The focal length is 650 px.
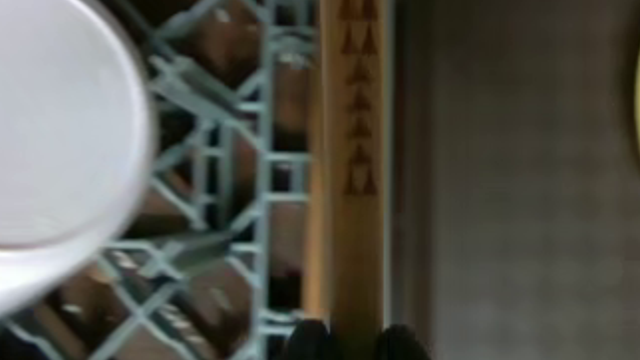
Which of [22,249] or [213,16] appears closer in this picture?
[22,249]

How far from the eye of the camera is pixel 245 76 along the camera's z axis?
27.1 cm

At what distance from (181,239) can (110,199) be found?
0.204 feet

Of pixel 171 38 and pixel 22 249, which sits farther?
pixel 171 38

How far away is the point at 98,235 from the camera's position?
7.75 inches

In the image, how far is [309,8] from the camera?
25.9cm

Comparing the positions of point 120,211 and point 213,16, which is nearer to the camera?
point 120,211

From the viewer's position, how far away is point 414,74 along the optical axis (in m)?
0.269

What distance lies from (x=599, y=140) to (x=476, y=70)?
2.34 inches

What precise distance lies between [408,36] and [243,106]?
0.076 meters

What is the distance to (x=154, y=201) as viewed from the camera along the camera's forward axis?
0.879ft

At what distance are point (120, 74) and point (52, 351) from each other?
0.119 m

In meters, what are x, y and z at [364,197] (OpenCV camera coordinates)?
(0.006, 0.002, 0.082)

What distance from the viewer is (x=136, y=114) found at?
208 millimetres

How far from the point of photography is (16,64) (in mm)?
181

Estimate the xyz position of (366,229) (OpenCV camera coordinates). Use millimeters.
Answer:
(6, 6, 83)

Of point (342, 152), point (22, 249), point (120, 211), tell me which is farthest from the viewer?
point (120, 211)

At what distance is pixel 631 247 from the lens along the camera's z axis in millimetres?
263

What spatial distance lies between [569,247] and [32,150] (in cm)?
20.3

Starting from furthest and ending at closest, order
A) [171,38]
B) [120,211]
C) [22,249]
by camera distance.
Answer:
[171,38] → [120,211] → [22,249]

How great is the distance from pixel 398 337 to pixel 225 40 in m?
0.206

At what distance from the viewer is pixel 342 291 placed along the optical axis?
0.281 feet

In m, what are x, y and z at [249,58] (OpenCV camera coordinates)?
(-0.029, -0.051, 0.271)
